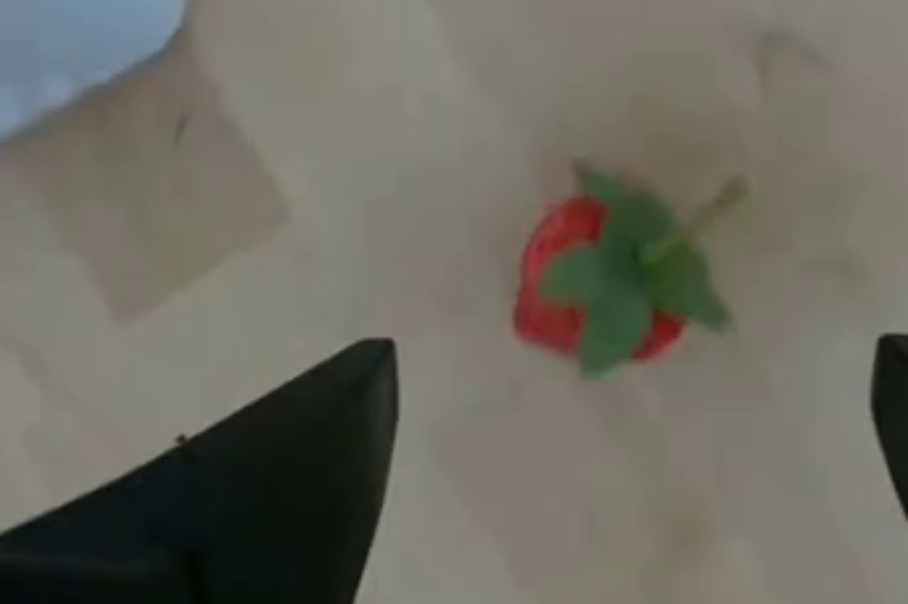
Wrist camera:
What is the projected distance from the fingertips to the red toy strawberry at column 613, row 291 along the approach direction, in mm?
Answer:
Approx. 37 millimeters.
